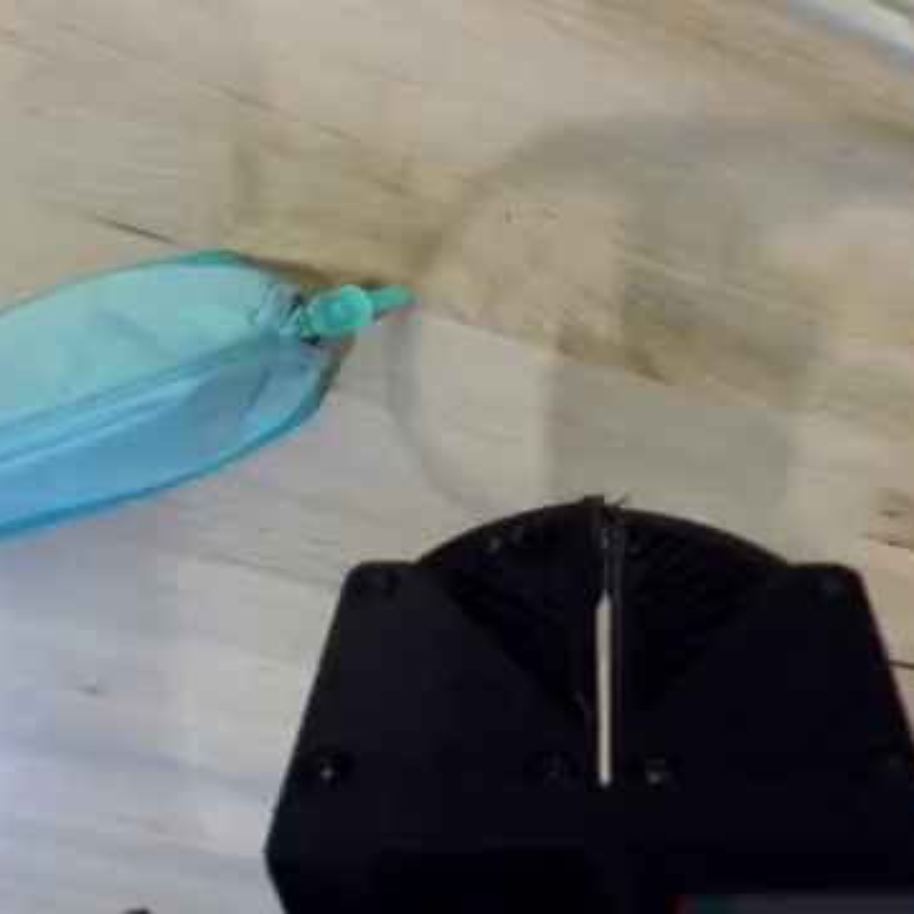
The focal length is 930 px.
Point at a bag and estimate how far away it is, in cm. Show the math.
Pixel: (130, 379)
Endpoints: (46, 295), (116, 504)
Size in the image = sqrt((116 - 46)^2 + (504 - 295)^2) = 220 px
Physical size ≈ 8.2 cm
Depth = focal length * physical size / size in the image = 930 * 8.2 / 220 = 34.7 cm
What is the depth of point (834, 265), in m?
0.42
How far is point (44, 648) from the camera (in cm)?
42.0
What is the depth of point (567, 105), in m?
0.39
